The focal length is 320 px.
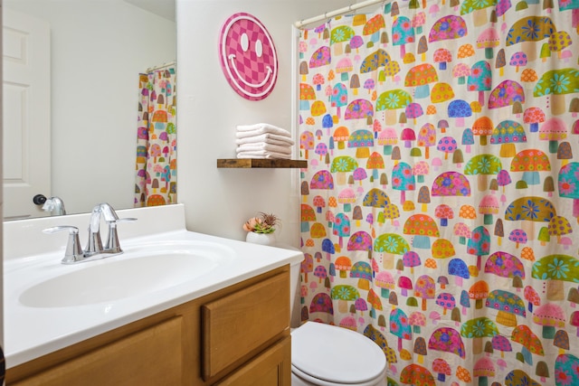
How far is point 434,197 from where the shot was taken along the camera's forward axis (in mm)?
1500

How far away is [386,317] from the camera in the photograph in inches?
64.2

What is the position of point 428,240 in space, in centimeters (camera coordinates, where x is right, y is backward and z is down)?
(66, -152, 23)

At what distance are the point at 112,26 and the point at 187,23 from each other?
310 millimetres

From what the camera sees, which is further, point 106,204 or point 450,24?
point 450,24

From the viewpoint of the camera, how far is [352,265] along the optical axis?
1761mm

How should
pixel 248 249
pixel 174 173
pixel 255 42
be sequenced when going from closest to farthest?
pixel 248 249 < pixel 174 173 < pixel 255 42

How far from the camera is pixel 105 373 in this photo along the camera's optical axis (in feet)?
1.75

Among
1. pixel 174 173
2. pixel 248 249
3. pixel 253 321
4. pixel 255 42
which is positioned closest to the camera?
pixel 253 321

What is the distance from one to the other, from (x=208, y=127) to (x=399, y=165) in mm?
932

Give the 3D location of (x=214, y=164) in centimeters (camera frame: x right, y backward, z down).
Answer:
(-33, -139, -12)

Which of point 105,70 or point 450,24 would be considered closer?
point 105,70

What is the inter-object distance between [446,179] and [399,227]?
314 millimetres

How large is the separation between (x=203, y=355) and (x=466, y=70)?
1529mm

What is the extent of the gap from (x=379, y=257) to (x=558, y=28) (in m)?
1.23

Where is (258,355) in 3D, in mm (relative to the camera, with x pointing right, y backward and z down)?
(-83, -844, 432)

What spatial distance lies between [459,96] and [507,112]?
205mm

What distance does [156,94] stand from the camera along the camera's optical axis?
119cm

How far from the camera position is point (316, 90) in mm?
1858

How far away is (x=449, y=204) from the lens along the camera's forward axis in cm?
148

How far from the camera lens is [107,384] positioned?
54cm

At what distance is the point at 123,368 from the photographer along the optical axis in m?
0.56
